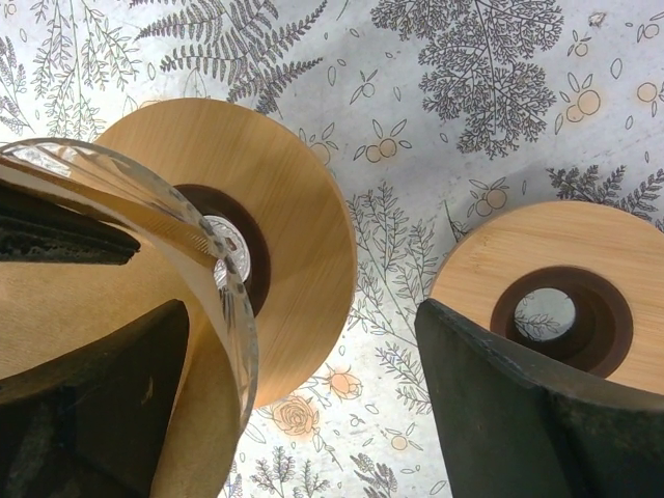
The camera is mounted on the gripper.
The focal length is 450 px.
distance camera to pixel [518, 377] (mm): 84
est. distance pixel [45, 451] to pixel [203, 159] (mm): 112
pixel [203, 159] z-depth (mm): 158
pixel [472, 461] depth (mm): 103
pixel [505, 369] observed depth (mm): 88
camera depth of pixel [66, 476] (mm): 72
